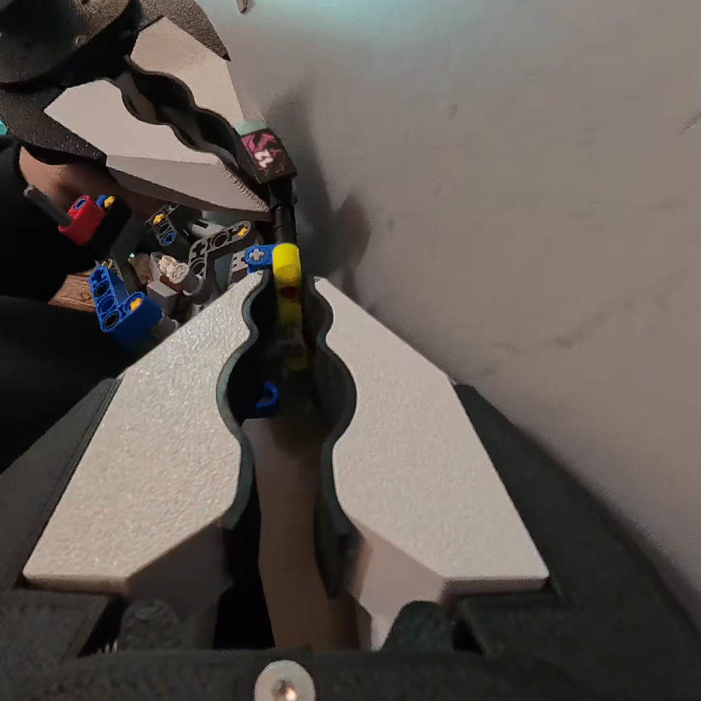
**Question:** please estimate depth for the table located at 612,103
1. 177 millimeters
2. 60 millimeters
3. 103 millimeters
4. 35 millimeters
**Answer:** 3. 103 millimeters

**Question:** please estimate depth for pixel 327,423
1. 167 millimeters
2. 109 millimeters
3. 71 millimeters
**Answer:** 1. 167 millimeters

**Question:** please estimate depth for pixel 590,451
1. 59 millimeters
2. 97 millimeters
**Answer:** 2. 97 millimeters

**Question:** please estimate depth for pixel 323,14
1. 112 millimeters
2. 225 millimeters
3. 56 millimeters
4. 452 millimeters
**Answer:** 2. 225 millimeters

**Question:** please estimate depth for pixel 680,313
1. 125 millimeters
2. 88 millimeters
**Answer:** 2. 88 millimeters

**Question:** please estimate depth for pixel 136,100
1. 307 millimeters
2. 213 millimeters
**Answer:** 2. 213 millimeters

